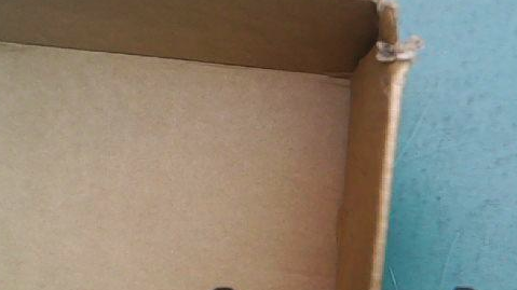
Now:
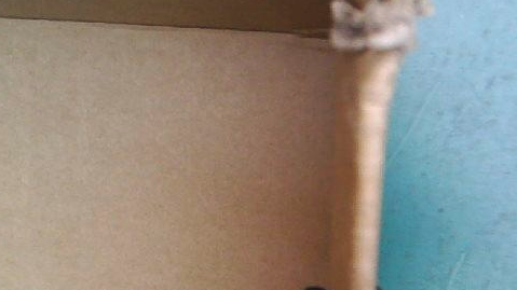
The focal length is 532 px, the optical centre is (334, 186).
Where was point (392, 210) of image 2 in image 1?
[400, 200]
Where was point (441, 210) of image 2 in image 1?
[439, 199]
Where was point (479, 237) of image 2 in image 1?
[470, 220]
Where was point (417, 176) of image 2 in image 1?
[418, 172]
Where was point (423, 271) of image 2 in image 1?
[427, 248]
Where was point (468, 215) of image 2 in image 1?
[460, 202]
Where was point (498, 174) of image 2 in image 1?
[481, 169]
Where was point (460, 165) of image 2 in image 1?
[451, 163]
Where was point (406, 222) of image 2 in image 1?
[411, 209]
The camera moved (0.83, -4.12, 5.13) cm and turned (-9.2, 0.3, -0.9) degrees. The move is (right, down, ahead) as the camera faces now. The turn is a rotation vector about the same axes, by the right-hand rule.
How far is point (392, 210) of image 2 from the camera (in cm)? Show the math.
In image 1: (400, 200)
Lens distortion: small
Without the rotation = (400, 200) rotated by (9.2, -0.3, 0.9) degrees = (398, 115)
Shift in y = 115 - 210 = -95 px
Pixels from centre = 115 - 186 = -71 px
Depth = (focal length · move down - pixels from centre · move ahead) / shift = (532 · (-4.12) - (-71) · 5.13) / (-95) = (-2191.84 - (-364.23)) / (-95) = -1827.61 / (-95) = 19.2 cm
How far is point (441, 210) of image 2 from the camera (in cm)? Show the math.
In image 1: (439, 199)
Lens distortion: small
Without the rotation = (439, 199) rotated by (9.2, -0.3, 0.9) degrees = (437, 115)
Shift in y = 115 - 210 = -95 px
Pixels from centre = 115 - 186 = -71 px
Depth = (focal length · move down - pixels from centre · move ahead) / shift = (532 · (-4.12) - (-71) · 5.13) / (-95) = (-2191.84 - (-364.23)) / (-95) = -1827.61 / (-95) = 19.2 cm
